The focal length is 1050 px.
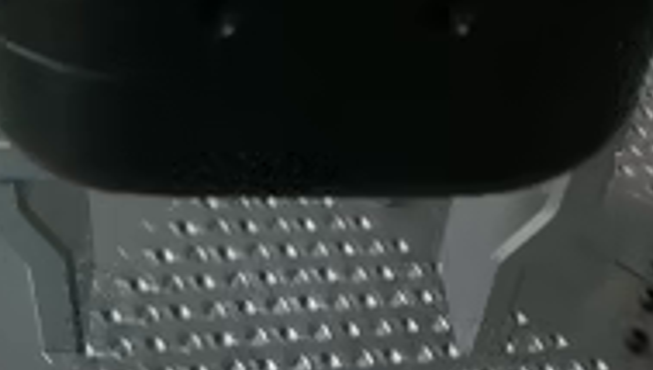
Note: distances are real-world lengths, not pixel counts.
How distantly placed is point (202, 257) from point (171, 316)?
3.6 centimetres

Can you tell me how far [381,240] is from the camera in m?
0.473

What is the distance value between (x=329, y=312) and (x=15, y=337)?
131 mm

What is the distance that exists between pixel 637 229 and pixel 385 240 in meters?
0.146

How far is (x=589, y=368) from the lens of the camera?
0.467 meters

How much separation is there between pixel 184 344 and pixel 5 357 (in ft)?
0.231

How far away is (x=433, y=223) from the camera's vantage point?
1.618ft

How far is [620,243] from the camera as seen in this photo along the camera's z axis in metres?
0.534

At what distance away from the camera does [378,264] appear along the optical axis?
0.462 metres

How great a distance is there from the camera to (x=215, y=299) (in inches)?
16.32

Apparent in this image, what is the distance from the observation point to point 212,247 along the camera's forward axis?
0.432m

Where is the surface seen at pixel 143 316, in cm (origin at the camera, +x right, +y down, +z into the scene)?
(-7.1, 5.1, 40.0)

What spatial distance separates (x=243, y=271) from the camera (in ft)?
1.411

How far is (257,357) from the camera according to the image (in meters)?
0.403

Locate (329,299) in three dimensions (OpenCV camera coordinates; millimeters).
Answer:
(2, 47, 438)

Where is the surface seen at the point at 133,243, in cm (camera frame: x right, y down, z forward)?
(-7.8, 2.3, 41.8)

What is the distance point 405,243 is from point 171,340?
0.431ft

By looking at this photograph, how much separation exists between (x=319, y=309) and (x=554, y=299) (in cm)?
12.0
